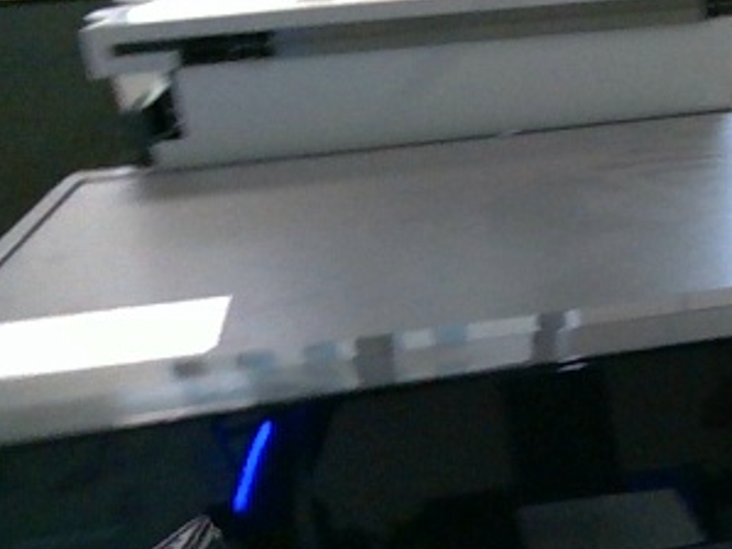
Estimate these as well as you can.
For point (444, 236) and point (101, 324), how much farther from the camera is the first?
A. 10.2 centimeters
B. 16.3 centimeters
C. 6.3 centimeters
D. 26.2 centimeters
A. 10.2 centimeters
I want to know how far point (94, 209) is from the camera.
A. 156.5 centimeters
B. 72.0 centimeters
B. 72.0 centimeters
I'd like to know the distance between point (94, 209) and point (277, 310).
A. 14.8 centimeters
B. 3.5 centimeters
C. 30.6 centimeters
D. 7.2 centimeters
C. 30.6 centimeters
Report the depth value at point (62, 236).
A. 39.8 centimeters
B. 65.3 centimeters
B. 65.3 centimeters
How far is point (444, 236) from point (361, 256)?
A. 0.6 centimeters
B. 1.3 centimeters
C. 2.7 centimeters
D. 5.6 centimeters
D. 5.6 centimeters
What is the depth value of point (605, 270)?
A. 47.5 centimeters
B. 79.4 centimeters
A. 47.5 centimeters
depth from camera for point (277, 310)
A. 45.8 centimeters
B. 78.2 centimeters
A. 45.8 centimeters
